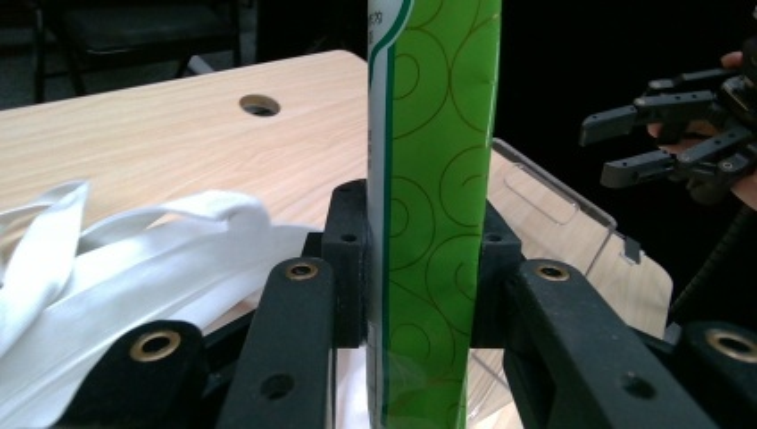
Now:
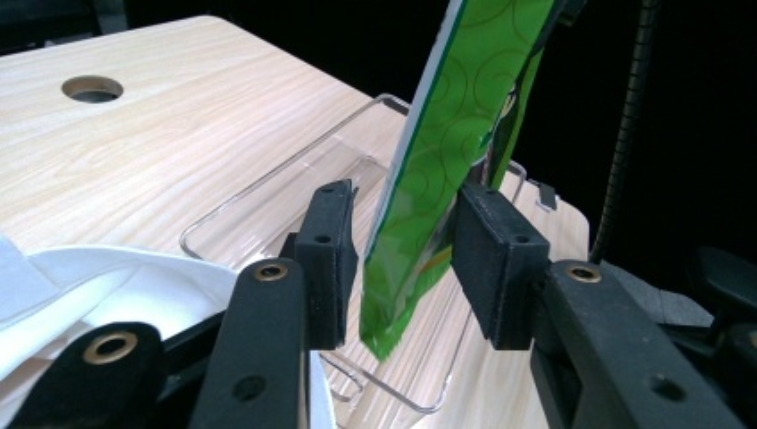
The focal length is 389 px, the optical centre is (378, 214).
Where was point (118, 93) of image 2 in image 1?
[276, 110]
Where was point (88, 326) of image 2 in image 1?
hidden
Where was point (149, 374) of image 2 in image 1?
on the gripper
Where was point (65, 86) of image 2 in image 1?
[241, 101]
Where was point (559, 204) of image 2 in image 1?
[643, 259]
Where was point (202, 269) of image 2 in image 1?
hidden
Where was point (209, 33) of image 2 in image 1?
[343, 65]
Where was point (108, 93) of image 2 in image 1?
[267, 109]
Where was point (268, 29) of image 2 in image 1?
hidden
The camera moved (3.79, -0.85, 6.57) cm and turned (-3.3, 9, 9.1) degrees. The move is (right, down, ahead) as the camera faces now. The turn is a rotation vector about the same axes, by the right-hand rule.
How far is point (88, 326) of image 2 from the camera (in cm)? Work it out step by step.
Match in image 1: hidden, so can't triangulate
Estimated depth ≈ 17.6 cm
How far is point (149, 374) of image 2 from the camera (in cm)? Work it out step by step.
Match in image 1: it moves with the camera, so can't triangulate
Estimated depth ≈ 5.5 cm
